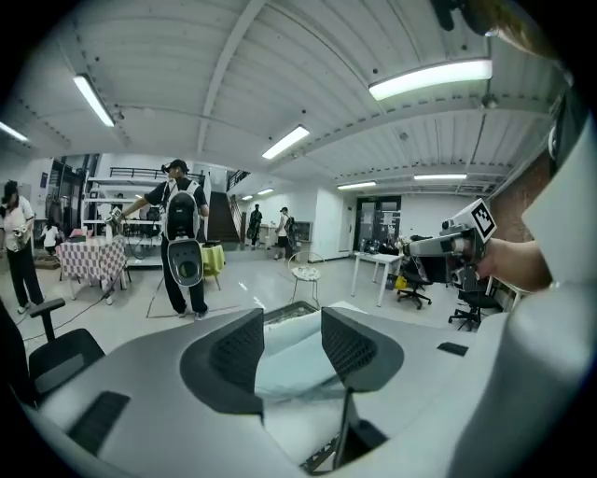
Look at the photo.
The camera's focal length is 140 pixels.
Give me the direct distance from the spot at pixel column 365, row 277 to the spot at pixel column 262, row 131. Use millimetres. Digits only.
4044
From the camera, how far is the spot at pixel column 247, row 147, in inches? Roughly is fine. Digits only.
116
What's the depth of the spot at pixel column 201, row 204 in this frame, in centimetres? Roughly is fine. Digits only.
129
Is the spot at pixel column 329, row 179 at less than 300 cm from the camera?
No
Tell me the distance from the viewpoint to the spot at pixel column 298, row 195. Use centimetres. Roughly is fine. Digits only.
490
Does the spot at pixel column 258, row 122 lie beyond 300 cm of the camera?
No
